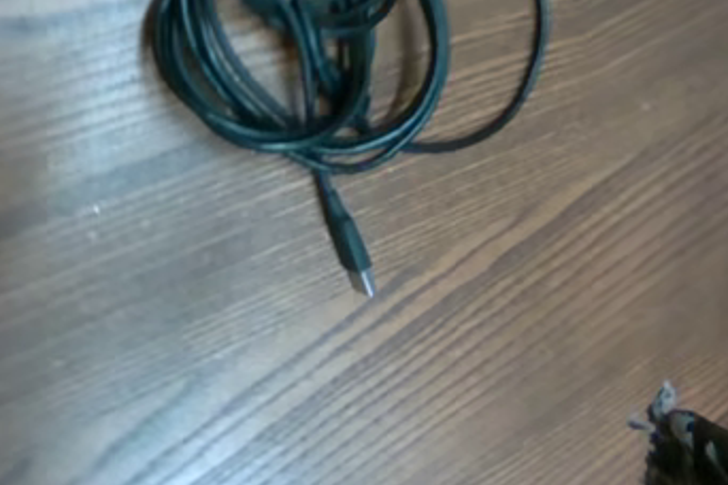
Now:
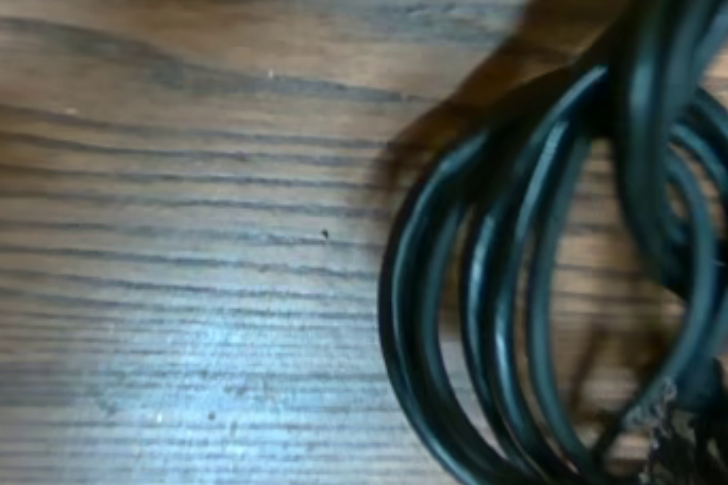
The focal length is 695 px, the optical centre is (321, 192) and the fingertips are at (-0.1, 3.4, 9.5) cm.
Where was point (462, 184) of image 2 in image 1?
[170, 11]
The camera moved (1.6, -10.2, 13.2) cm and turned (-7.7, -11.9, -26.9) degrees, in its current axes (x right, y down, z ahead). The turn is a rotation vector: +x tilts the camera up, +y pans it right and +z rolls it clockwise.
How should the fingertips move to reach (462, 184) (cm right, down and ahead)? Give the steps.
In image 1: (170, 11)
Lens distortion: small
With the camera's turn undone = (170, 11) rotated by (7.7, 11.9, 26.9) degrees = (431, -105)
Disparity in y = -105 − 184 = -289 px
Pixels from centre = -105 − 192 = -297 px
Depth = (focal length × move down − pixels from centre × move ahead) / disparity = (695 × (-10.2) − (-297) × 13.2) / (-289) = (-7089 − (-3920.4)) / (-289) = -3168.6 / (-289) = 11.0 cm
Right of the camera = (x − centre x) × depth / focal length = (462 − 321) × 11.0 / 695 = 2.2 cm
Down from the camera = (y − centre y) × depth / focal length = (184 − 192) × 11.0 / 695 = -0.1 cm
Offset = (right, down, depth) − fingertips = (2.2, -0.1, 11.0) − (-0.1, 3.4, 9.5) = (2.3, -3.5, 1.5) cm
Between the fingers? no
